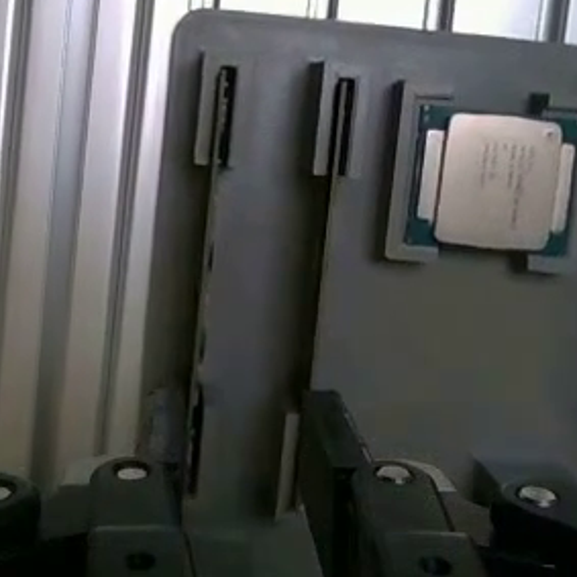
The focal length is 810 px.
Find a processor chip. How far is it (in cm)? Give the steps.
Pixel: (498, 178)
Opposite edges: (496, 249), (509, 118)
Size in pixels = sqrt((509 - 496)**2 + (249 - 118)**2) = 132 px
Physical size ~ 4.2 cm
Distance = focal length * physical size / size in pixels = 810 * 4.2 / 132 = 25.8 cm
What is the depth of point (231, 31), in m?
0.26
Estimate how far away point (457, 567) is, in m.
0.08
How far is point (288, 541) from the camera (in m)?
0.28
